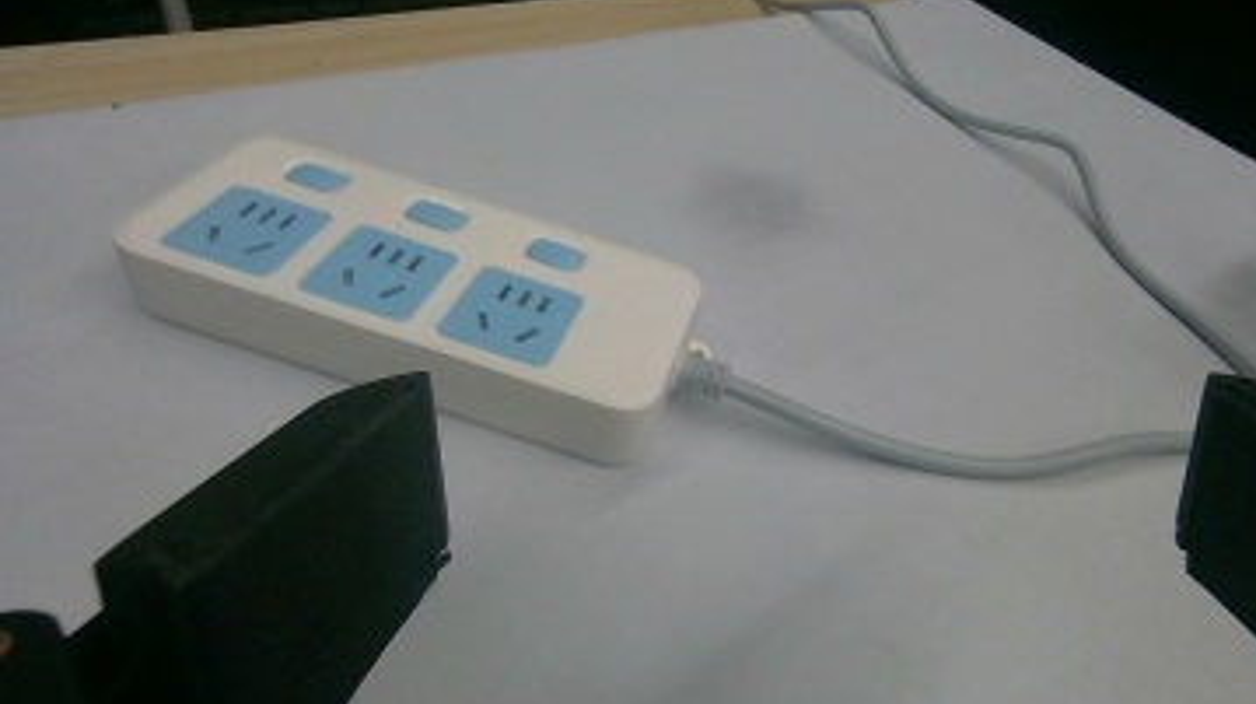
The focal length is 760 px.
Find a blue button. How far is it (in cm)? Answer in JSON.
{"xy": [547, 250], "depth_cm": 25.5}
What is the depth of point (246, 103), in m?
0.318
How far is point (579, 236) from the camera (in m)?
0.266
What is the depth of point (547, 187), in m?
0.326
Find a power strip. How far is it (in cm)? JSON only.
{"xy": [330, 264], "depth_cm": 22.7}
